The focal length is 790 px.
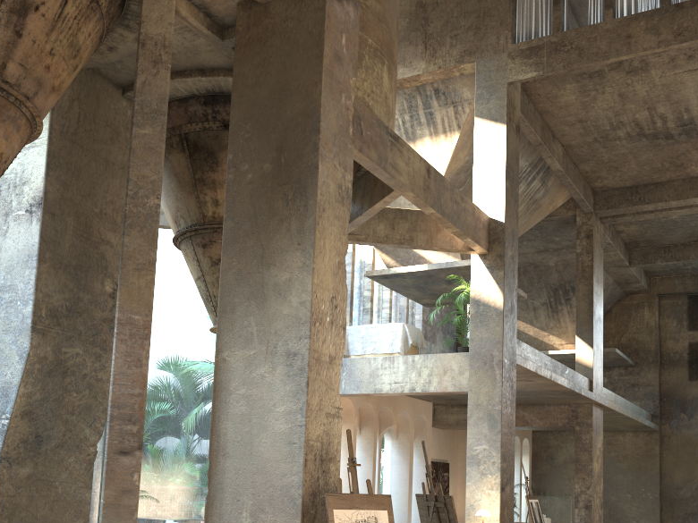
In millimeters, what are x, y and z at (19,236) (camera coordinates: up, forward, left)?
(273, 9120, 3756)

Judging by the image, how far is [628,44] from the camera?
13.6 meters

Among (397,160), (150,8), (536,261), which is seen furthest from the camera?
(536,261)

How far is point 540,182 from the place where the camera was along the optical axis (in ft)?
63.5

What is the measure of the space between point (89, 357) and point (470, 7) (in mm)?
9947

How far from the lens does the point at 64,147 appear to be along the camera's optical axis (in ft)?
30.9

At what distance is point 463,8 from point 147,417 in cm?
4083

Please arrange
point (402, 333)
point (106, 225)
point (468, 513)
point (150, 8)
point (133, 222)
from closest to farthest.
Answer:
point (133, 222)
point (150, 8)
point (106, 225)
point (468, 513)
point (402, 333)

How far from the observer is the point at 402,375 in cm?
1453

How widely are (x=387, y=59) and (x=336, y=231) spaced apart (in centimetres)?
443

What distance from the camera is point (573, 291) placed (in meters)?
25.7

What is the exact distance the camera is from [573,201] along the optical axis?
21.1m

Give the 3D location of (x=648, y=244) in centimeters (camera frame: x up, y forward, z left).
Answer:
(50, 2482, -931)

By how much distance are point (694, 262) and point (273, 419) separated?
2297 centimetres

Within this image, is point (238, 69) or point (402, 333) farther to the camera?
point (402, 333)

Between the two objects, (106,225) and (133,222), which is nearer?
(133,222)

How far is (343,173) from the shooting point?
309 inches

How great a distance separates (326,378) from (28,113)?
3634mm

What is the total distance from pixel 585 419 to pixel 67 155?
14.4 m

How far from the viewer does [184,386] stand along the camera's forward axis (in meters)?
53.0

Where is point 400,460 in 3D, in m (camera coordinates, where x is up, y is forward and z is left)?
(-5.03, 19.44, -1.31)

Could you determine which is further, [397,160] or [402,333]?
[402,333]

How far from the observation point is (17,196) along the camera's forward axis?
9312 mm
